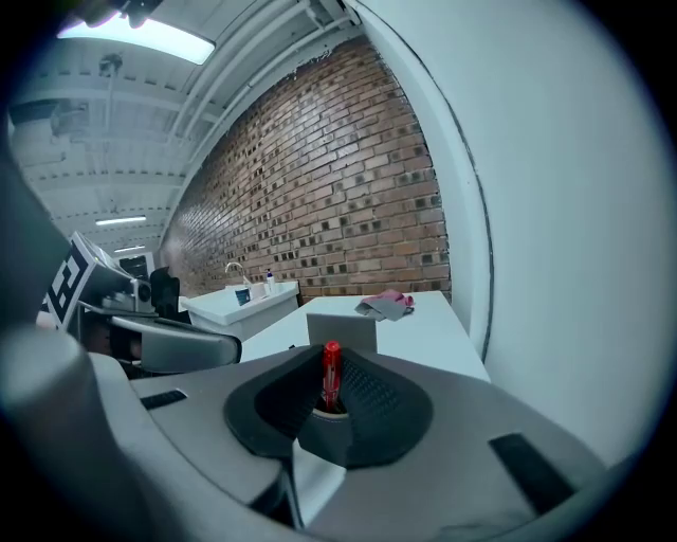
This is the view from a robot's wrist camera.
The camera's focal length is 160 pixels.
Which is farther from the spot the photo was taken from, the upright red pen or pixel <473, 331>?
pixel <473, 331>
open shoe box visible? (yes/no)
no
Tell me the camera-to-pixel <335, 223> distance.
about 83.0 cm
